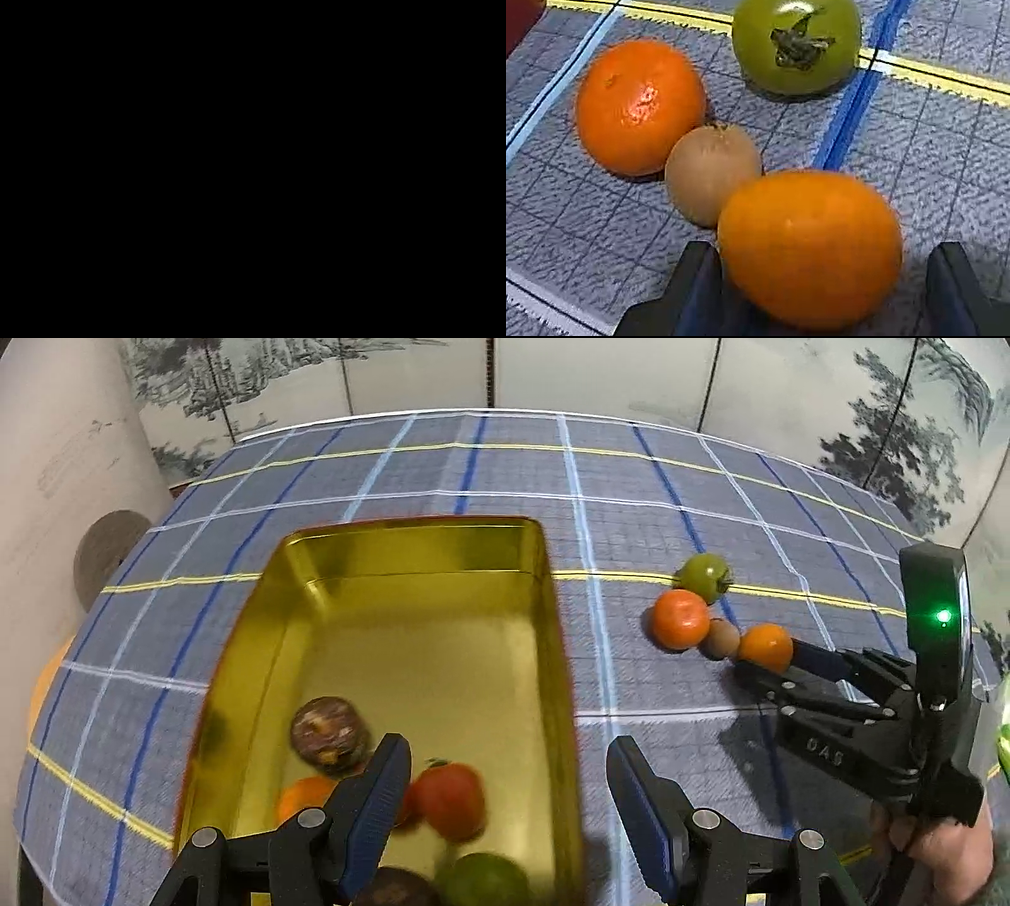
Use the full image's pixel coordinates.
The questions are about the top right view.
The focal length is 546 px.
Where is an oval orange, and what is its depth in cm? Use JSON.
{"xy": [810, 247], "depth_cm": 10.1}
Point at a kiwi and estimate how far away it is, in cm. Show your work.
Pixel: (713, 172)
Edge pixels: (674, 208), (743, 130)
Apparent size = sqrt((743 - 674)**2 + (208 - 130)**2) = 104 px
Actual size ~ 2.5 cm
Distance from the camera = focal length * actual size / apparent size = 546 * 2.5 / 104 = 13.1 cm
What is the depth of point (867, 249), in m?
0.103
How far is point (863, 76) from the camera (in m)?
0.168
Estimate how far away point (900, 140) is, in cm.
15.2
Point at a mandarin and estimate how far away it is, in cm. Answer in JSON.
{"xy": [640, 106], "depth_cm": 13.3}
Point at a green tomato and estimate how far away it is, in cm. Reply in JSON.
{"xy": [797, 30], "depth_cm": 14.4}
